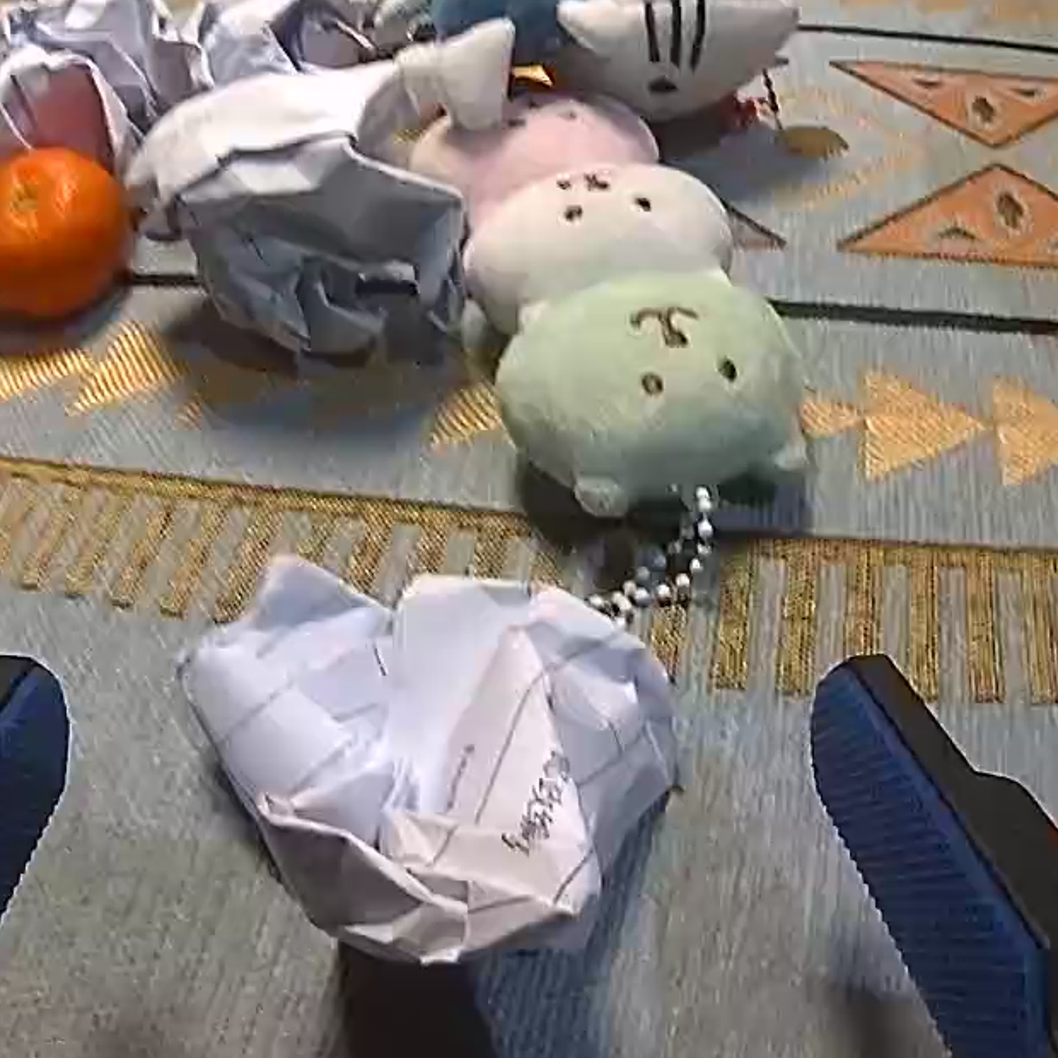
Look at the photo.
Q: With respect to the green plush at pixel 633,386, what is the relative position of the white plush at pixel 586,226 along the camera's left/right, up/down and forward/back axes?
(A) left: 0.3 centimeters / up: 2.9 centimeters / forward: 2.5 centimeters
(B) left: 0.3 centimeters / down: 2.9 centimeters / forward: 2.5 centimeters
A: (A) left: 0.3 centimeters / up: 2.9 centimeters / forward: 2.5 centimeters
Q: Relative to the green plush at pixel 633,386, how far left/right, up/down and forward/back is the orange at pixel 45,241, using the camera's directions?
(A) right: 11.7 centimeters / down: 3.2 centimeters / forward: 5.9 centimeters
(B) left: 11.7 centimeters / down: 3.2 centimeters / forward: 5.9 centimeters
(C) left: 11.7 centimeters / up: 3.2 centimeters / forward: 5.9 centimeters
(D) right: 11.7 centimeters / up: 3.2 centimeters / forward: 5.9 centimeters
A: (C) left: 11.7 centimeters / up: 3.2 centimeters / forward: 5.9 centimeters
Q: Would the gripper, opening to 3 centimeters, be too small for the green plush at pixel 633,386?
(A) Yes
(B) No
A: (A) Yes
